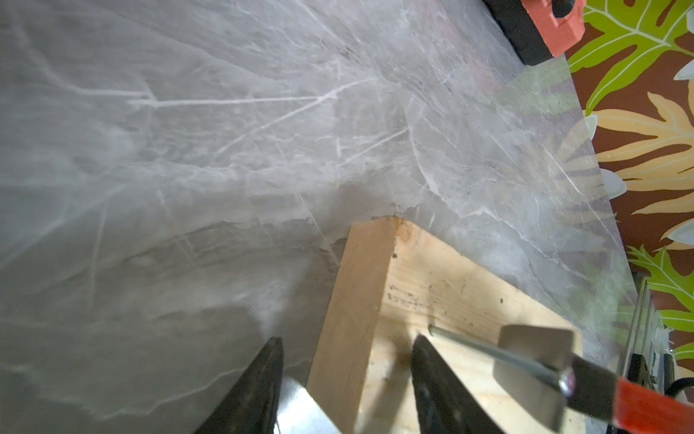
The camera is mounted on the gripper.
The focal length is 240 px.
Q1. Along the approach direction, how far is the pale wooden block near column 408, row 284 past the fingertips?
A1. It's 0.7 in.

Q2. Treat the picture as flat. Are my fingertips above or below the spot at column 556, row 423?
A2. In the picture, the fingertips are above the spot at column 556, row 423.

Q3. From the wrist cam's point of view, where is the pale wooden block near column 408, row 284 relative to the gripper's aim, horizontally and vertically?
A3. That's 1.0 in to the right and 0.7 in up.

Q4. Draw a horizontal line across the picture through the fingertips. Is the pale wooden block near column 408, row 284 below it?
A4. No.

